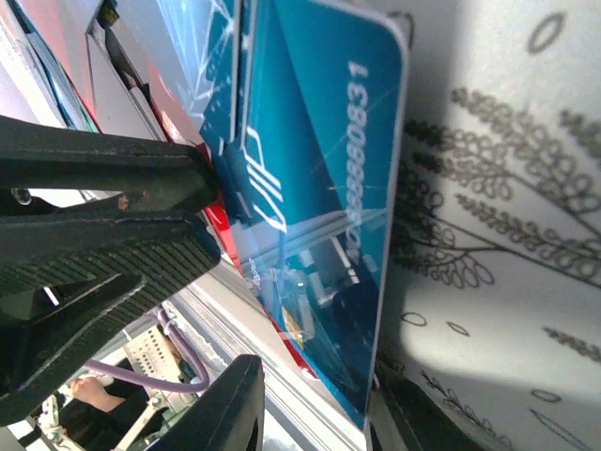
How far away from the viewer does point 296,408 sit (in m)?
0.16

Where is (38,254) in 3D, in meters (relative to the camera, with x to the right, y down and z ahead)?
(-0.045, 0.005, 0.070)

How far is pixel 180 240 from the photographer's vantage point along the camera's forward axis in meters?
0.08

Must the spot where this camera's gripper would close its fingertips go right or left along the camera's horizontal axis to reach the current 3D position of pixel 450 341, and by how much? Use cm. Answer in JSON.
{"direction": "right", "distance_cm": 1.7}

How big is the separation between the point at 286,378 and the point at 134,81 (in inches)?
4.40

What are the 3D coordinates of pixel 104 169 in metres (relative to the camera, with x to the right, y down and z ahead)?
(-0.041, -0.012, 0.086)

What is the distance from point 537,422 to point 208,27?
72mm

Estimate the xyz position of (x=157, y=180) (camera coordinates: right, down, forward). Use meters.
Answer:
(-0.032, -0.010, 0.091)

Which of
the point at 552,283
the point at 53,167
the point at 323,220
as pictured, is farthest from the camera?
the point at 53,167

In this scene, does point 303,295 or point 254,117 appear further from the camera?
point 303,295

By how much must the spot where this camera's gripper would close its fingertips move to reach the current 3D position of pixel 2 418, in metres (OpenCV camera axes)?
(-0.078, 0.013, 0.005)

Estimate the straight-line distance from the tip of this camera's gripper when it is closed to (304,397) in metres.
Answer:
0.06

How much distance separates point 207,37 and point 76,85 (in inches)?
5.82

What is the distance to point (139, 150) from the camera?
0.282 feet

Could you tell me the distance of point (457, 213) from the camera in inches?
1.73

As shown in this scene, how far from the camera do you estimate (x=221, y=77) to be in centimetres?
6.6

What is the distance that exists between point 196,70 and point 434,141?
48 mm

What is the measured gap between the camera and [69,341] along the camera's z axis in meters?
0.09

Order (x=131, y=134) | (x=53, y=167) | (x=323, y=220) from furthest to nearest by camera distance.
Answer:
(x=131, y=134)
(x=53, y=167)
(x=323, y=220)

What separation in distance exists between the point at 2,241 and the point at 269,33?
0.06 meters

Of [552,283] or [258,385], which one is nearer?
[552,283]

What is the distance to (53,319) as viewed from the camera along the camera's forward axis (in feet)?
0.33

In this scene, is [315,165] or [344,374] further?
[344,374]

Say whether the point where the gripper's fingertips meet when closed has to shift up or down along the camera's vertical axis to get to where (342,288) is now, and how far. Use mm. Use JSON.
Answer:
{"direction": "up", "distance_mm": 24}

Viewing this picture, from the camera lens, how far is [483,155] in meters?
0.04

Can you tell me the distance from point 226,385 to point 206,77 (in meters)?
0.06

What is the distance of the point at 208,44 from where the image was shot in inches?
2.50
